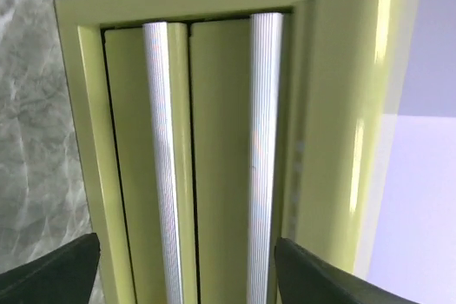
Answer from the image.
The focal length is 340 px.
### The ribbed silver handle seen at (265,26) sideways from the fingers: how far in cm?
right 3.6 centimeters

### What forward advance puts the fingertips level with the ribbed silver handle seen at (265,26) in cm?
approximately 8.3 centimeters

